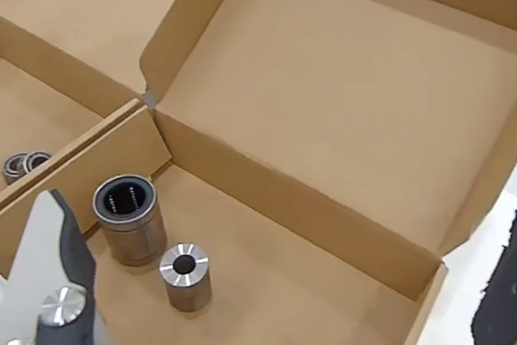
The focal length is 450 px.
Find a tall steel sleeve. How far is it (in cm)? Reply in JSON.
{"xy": [127, 217], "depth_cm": 35.2}
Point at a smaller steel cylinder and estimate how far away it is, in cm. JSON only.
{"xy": [184, 273], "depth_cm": 36.9}
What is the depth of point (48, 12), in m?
0.527
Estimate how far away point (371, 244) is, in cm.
38.6
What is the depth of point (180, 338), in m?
0.362
